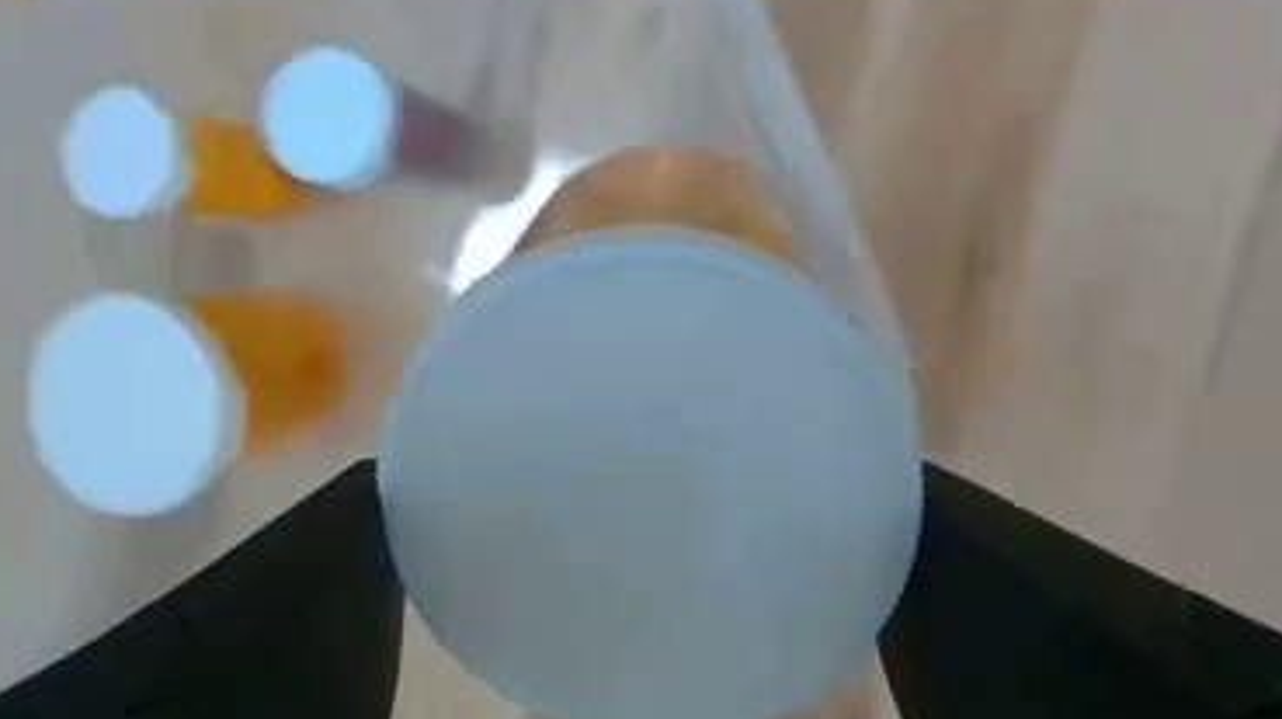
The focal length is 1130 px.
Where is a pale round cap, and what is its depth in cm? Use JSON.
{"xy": [331, 95], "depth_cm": 21.1}
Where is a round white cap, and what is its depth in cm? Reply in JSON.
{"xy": [647, 470], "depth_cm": 8.5}
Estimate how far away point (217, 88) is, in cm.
29.0
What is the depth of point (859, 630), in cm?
8.8
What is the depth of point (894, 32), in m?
0.252
